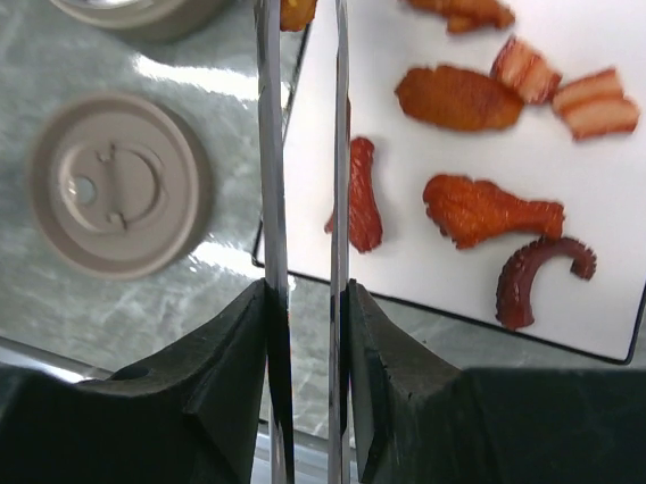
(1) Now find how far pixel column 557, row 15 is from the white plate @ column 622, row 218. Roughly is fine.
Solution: About 4 in.
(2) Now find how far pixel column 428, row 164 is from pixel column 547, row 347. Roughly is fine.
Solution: About 5 in.
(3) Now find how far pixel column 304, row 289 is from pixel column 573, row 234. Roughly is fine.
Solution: About 6 in.
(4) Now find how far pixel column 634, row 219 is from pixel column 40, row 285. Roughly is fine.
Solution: About 14 in.
